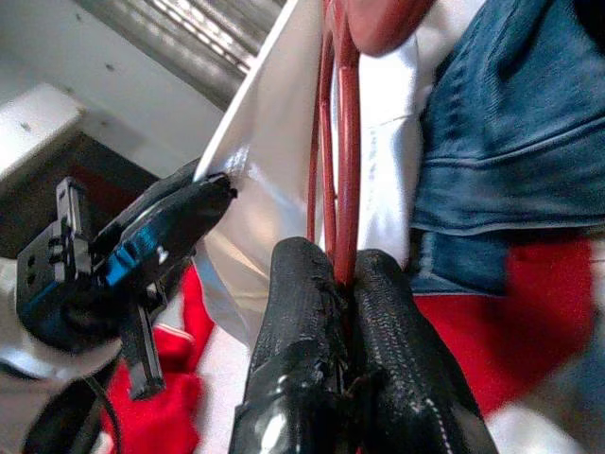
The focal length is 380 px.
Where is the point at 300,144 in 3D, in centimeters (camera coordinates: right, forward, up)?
(-0.1, 20.3, 4.3)

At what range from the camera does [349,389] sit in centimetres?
6.0

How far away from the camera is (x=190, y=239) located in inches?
7.36

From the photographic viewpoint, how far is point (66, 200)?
0.684ft

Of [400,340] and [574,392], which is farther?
[574,392]

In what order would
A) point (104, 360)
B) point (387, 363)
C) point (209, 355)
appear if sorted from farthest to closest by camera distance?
point (209, 355) > point (104, 360) > point (387, 363)

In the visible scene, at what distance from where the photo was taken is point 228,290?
0.23 meters

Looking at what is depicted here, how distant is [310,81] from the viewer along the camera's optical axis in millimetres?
186

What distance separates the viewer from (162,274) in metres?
0.20

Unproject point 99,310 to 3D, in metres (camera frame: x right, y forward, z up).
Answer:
(-0.102, 0.191, -0.043)

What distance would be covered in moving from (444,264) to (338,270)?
0.436ft

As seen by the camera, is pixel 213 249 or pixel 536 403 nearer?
pixel 536 403

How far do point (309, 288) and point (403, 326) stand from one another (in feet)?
0.06

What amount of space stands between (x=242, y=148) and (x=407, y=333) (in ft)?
0.47

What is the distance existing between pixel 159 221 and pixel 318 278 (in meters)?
0.12

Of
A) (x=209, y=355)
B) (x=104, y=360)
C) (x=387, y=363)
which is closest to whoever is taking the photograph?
(x=387, y=363)

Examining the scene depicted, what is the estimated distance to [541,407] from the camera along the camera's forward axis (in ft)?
0.53

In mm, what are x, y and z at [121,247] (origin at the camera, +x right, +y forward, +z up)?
(-84, 178, -10)

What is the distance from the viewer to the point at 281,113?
7.38 inches

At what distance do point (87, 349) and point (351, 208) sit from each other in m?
0.18

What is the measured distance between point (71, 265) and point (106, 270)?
0.58 inches

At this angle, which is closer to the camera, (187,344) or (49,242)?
(49,242)

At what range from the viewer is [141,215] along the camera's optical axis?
0.18 metres
